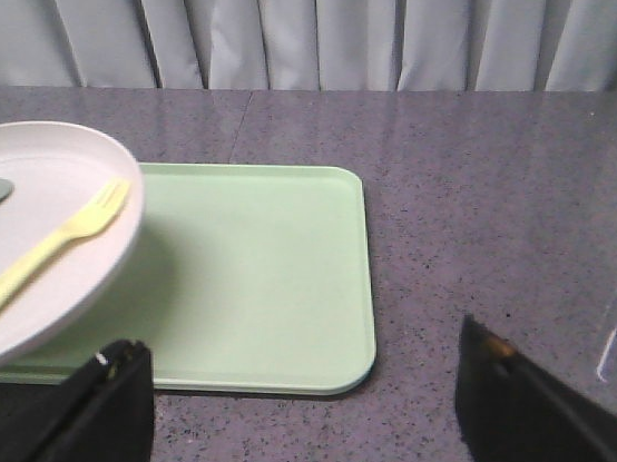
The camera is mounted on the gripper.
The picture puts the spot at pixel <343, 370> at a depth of 13.9 inches.
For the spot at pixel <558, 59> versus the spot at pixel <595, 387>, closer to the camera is the spot at pixel <595, 387>.
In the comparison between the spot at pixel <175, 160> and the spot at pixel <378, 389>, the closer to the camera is the spot at pixel <378, 389>.
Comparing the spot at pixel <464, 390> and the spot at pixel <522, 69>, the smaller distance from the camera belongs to the spot at pixel <464, 390>.
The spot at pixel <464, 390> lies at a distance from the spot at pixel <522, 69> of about 27.4 inches.
